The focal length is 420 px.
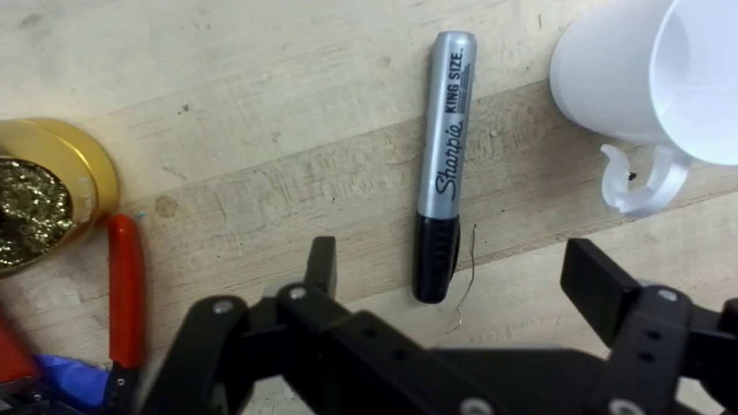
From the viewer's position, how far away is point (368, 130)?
22.4 centimetres

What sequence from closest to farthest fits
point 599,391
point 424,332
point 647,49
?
point 599,391
point 647,49
point 424,332

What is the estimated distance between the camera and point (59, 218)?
0.184 metres

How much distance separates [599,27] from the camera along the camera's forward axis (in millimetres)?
177

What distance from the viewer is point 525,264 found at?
0.251 m

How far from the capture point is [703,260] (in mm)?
257

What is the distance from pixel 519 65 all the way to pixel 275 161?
0.137 meters

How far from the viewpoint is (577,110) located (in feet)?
0.672

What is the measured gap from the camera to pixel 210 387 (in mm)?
82

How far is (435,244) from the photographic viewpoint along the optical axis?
22.2cm

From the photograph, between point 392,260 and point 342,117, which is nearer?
point 342,117

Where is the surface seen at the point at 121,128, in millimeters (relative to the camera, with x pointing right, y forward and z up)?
(-128, 217, 41)

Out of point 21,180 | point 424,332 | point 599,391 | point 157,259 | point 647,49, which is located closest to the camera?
point 599,391

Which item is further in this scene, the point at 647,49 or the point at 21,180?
the point at 21,180

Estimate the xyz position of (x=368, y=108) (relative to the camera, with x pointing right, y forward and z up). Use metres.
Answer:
(-0.002, 0.221, 0.053)

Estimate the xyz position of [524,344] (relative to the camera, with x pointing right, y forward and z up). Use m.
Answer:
(0.096, 0.266, -0.086)

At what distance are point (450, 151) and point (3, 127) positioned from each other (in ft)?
0.658

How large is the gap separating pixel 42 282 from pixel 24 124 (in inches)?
3.72

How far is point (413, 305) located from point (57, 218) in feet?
0.604

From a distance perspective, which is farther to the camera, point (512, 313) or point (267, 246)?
point (512, 313)

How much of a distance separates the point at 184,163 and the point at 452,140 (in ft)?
0.458

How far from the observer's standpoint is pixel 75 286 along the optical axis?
0.238 meters

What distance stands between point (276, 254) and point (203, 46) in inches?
4.50
